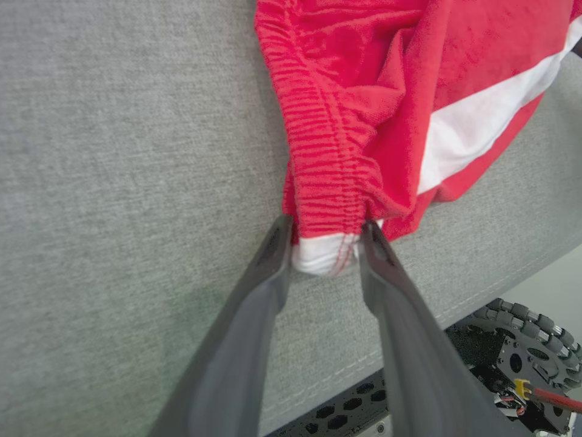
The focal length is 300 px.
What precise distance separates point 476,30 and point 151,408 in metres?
0.197

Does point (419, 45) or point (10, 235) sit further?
point (419, 45)

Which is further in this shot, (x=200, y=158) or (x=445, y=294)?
(x=445, y=294)

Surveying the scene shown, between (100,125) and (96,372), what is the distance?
7.7cm

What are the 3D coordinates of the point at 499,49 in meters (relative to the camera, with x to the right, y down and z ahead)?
(0.099, -0.081, 0.127)

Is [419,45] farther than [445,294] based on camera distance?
No

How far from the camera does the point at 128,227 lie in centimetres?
9.9

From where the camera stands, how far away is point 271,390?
0.111m

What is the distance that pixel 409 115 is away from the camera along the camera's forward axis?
109 mm

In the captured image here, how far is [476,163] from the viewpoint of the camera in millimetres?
144

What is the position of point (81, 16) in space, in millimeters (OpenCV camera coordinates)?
(-72, -70, 102)

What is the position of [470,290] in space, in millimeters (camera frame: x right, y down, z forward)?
(99, 40, 154)

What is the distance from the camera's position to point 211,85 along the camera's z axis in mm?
113

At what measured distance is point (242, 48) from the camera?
4.70 inches

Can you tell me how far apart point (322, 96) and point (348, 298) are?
0.082 meters

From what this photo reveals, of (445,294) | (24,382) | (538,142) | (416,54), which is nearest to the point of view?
(24,382)

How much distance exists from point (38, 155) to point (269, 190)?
0.073 meters

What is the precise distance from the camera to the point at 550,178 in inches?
7.40

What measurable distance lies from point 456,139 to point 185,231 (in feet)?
0.394

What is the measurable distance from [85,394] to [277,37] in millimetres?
137

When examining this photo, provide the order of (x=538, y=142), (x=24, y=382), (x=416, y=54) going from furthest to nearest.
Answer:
(x=538, y=142)
(x=416, y=54)
(x=24, y=382)

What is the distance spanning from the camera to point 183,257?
0.341 feet

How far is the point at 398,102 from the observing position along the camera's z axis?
0.363 feet
